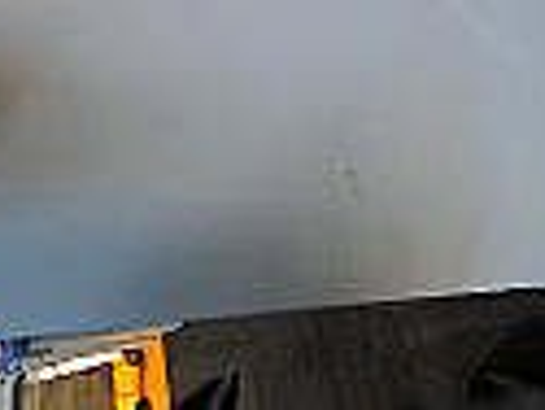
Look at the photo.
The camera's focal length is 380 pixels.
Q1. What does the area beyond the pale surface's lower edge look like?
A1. Dark, greyish-brown, floor-like surface

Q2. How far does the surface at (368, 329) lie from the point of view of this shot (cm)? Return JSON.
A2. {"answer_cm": 98.7}

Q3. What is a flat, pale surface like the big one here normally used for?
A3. If it is a tabletop, it is normally used for resting things on.

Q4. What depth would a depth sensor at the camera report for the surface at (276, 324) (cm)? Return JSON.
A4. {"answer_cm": 125.7}

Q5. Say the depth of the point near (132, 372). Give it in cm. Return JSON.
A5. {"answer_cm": 194.3}

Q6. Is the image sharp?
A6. No, it is blurry and low in detail.

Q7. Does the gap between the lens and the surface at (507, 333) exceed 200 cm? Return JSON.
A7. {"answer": false}

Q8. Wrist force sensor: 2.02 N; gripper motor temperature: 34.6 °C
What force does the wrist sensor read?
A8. The wrist force sensor reads 2.02 N.

